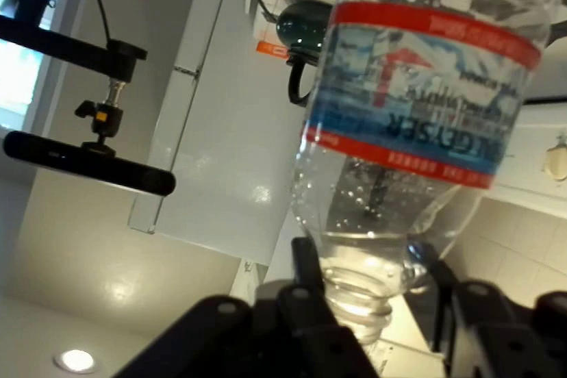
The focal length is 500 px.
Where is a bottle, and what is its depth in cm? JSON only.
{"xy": [438, 28], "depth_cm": 12.1}
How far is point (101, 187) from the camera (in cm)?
242.9
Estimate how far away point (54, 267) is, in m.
2.435
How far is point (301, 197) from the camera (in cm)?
15.0
